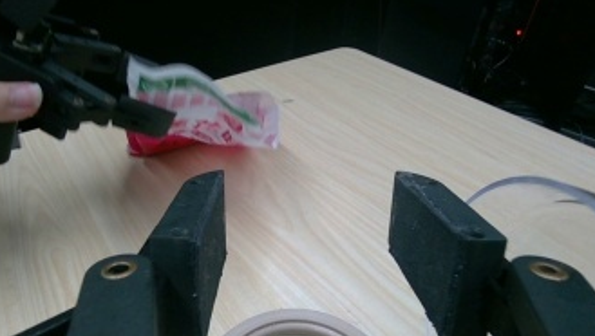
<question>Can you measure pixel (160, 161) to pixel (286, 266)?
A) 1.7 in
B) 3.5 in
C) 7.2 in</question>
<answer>C) 7.2 in</answer>
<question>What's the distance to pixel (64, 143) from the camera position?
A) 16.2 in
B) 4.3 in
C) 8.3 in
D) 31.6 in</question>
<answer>A) 16.2 in</answer>
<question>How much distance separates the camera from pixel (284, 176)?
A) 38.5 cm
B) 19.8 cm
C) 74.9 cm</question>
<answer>A) 38.5 cm</answer>
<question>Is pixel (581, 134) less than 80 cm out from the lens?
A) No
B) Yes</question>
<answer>A) No</answer>
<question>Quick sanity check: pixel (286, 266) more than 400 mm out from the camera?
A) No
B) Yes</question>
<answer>A) No</answer>
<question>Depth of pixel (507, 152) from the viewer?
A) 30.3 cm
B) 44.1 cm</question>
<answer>B) 44.1 cm</answer>
